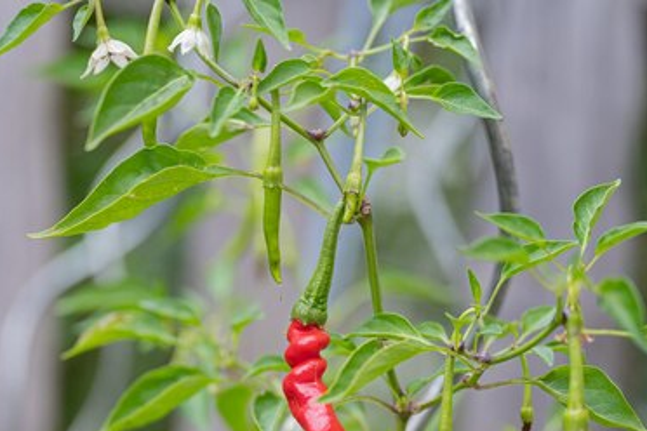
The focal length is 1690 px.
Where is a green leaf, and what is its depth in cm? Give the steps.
Position in the image: (136, 188)
Opposite edges: (32, 237), (202, 157)
Size in pixels = √((202 - 32)² + (237 - 157)²) = 188 px
Physical size ≈ 5.8 cm
Distance from the camera = focal length × physical size / size in pixels = 1690 × 5.8 / 188 = 52.1 cm
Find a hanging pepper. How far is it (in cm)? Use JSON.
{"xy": [331, 426], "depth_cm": 53.6}
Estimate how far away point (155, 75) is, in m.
0.512
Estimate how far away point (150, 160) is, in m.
0.530
